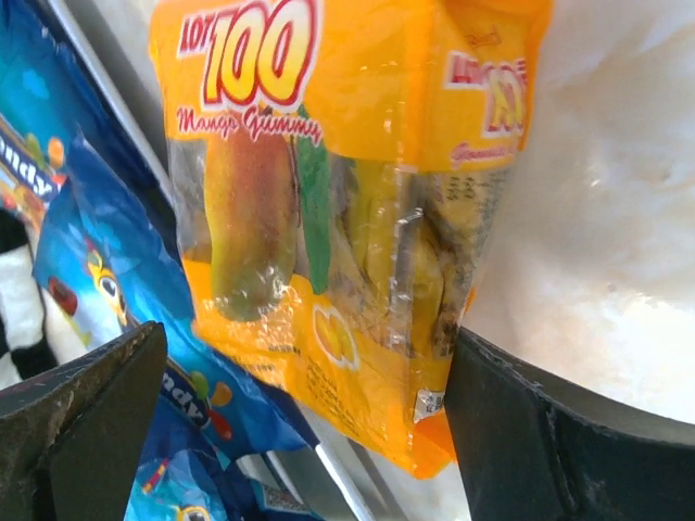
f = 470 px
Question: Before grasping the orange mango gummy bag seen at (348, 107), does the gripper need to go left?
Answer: No

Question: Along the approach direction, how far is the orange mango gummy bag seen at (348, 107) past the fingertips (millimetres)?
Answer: 15

